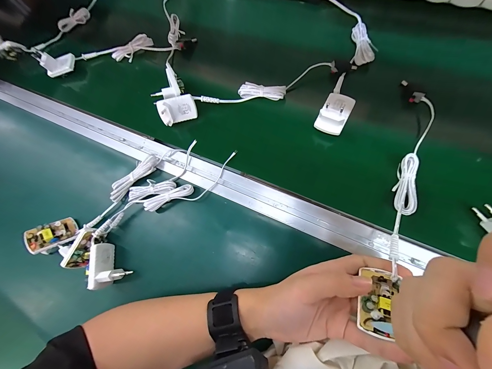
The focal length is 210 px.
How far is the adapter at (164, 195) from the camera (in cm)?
32.9
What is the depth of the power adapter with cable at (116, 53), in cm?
43.7
